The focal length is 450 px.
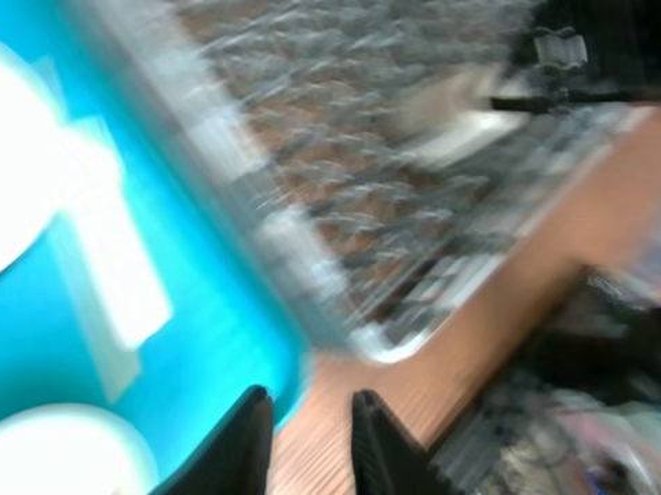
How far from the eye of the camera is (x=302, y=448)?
373 millimetres

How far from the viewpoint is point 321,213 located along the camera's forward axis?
0.40 m

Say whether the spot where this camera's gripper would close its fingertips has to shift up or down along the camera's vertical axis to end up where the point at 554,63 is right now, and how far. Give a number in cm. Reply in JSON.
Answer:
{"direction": "up", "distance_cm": 13.9}

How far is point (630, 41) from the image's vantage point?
25.1 cm

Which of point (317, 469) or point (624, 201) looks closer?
point (317, 469)

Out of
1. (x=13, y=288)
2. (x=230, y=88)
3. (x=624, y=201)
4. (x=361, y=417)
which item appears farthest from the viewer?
(x=624, y=201)

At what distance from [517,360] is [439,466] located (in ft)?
0.47

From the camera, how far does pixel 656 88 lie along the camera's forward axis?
0.853 feet

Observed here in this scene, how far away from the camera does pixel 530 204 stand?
1.293 ft

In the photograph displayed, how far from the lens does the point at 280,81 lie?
395 millimetres

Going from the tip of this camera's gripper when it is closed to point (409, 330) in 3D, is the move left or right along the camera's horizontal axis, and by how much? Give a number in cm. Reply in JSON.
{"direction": "right", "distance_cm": 6.2}

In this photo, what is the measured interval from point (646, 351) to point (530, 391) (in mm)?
141

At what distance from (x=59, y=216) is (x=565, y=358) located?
17.95 inches

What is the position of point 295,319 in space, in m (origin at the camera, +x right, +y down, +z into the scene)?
(-0.028, 0.056, 0.346)

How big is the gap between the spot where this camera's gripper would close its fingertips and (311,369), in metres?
0.30

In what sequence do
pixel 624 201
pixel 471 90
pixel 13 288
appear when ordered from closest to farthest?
pixel 13 288, pixel 471 90, pixel 624 201

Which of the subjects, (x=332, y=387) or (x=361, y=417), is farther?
(x=332, y=387)

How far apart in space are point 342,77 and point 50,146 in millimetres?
258

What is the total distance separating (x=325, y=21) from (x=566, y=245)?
39.8 centimetres

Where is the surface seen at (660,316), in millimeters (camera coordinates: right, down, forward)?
(274, 58, 380)

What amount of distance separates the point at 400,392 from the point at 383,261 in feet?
0.41

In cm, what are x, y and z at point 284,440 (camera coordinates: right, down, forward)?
(-3.8, 15.9, 36.6)

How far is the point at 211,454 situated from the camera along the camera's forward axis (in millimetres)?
64

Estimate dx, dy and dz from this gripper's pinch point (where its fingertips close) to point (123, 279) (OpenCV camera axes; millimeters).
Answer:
(-146, -10, 224)

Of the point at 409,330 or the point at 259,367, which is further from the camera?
the point at 259,367

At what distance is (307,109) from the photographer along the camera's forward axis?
409 mm

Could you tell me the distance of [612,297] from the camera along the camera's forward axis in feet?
1.85
